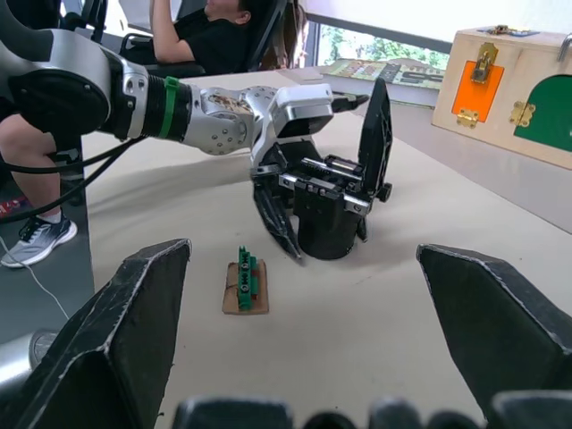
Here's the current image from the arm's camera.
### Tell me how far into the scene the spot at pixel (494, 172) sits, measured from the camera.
41.2 centimetres

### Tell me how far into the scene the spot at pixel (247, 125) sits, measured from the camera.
34.0 centimetres

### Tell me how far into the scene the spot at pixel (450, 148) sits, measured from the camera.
46.1 centimetres

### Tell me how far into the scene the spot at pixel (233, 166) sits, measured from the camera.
40.0 centimetres

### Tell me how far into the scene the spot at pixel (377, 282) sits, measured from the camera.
25.8 centimetres

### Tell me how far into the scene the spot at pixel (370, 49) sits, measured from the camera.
125.9 centimetres

